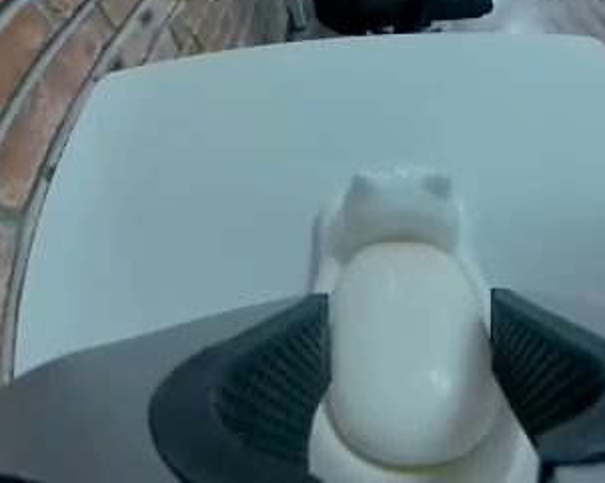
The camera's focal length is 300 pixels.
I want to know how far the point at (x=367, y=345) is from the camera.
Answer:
About 4.1 inches
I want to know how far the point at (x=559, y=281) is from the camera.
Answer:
About 5.6 inches
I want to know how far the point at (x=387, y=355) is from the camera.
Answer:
About 4.0 inches
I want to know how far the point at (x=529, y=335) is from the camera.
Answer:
About 2.7 inches
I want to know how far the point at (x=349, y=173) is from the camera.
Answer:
About 7.8 inches
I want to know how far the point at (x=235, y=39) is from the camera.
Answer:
About 26.1 inches
